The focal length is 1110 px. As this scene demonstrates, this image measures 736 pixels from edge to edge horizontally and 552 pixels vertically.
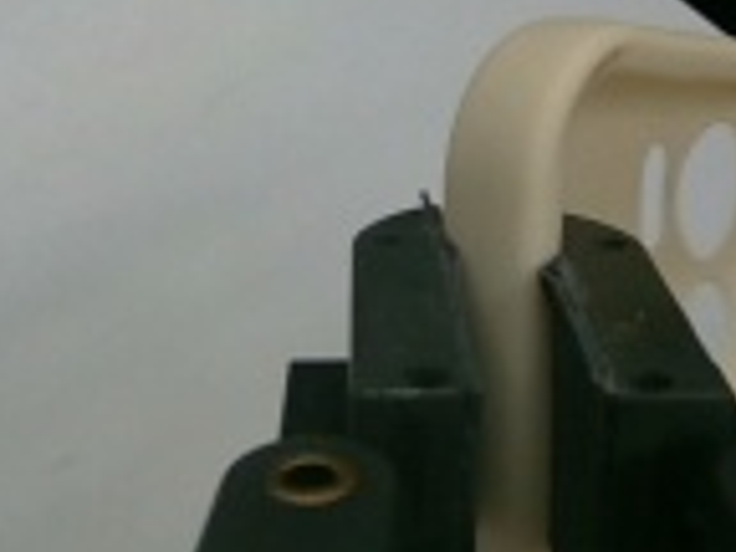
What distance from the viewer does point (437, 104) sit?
15.18 inches

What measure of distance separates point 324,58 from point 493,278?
29.4 cm

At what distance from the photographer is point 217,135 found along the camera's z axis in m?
0.35

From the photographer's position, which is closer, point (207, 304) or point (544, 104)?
point (544, 104)

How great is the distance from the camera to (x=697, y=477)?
0.250 ft

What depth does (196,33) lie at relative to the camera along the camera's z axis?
0.38 meters

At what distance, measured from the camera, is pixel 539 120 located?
0.10m

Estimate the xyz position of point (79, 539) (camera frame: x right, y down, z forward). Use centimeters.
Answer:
(-6.6, 6.0, 25.8)

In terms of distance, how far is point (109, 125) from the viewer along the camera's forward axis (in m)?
0.34

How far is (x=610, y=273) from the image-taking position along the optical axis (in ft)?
0.31

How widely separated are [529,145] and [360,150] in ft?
0.86

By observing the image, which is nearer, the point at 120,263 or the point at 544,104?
the point at 544,104

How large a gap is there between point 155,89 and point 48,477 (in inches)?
5.47

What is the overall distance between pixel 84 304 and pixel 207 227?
45 mm

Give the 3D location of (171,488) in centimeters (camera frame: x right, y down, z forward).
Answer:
(-4.7, 5.1, 27.2)

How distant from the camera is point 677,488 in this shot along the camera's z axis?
0.258 ft

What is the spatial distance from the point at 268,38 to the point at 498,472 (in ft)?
1.00

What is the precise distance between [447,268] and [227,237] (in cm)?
23.1

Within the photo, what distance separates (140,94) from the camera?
35.0 cm

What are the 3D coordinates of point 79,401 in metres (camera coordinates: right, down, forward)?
(-0.072, 0.031, 0.279)
